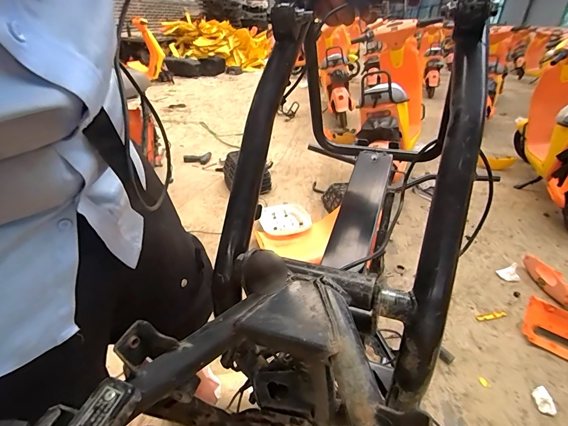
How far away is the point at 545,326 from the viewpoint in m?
1.267

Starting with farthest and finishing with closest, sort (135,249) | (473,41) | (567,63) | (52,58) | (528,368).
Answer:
(567,63), (528,368), (135,249), (473,41), (52,58)

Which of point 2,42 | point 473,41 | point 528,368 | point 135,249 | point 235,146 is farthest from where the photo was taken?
point 235,146

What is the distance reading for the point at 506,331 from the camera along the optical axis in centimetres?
125.4

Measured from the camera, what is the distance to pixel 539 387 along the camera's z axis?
1.043 metres

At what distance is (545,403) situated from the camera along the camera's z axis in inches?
39.52

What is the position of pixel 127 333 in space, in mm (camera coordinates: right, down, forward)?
(-107, 83, 227)

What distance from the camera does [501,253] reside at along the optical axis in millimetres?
1729

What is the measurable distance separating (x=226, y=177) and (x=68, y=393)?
1.735 m

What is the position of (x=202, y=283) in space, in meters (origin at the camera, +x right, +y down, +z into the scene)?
(-0.164, 0.143, 0.665)

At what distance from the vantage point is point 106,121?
310 mm

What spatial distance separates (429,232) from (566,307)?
61.94 inches

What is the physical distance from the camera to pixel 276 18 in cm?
36.6

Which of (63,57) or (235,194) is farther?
(235,194)

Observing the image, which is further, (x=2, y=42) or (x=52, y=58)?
(x=52, y=58)

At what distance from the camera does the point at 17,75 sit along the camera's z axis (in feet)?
0.639

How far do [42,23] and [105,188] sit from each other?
18.8 centimetres

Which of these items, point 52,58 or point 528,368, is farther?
point 528,368

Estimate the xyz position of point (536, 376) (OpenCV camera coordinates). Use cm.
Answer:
(90.1, 58.4, 111.3)

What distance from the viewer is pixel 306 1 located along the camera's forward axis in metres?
0.370

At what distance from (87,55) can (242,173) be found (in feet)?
0.557

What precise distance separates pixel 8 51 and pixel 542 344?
164.7 cm

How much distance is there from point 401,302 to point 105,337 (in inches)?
16.59
